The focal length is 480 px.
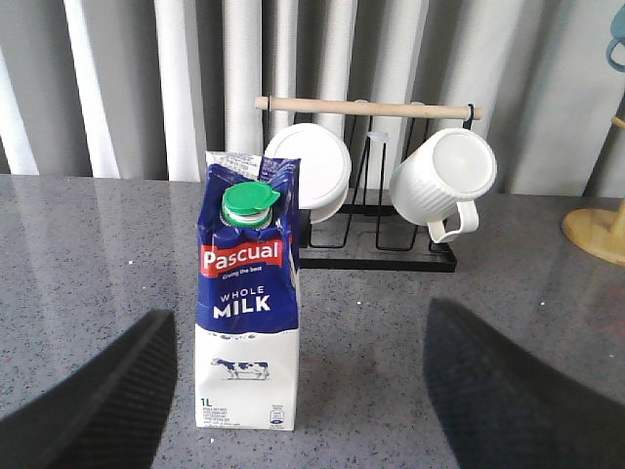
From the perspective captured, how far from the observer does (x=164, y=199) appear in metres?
0.652

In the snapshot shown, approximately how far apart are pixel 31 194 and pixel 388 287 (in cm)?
48.2

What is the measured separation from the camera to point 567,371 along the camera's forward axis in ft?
1.449

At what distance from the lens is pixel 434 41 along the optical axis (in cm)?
64.2

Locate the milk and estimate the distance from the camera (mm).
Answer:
[249, 321], 304 mm

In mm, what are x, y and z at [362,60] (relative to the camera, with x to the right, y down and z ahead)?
(67, -206, 647)

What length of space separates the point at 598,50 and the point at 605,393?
17.52 inches

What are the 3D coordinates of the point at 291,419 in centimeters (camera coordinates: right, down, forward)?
(-1.6, 15.6, 36.3)

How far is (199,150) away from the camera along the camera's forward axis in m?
0.671

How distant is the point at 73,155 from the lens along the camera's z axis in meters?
0.699

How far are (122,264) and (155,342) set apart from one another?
1.548 feet

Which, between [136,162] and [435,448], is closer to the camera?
[435,448]

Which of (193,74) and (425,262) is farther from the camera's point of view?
(193,74)

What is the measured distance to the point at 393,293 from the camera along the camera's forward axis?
0.518m

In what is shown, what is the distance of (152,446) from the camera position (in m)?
0.093

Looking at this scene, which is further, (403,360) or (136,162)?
(136,162)

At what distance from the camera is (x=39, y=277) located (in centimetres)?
50.0

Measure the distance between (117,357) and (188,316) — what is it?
1.312 feet
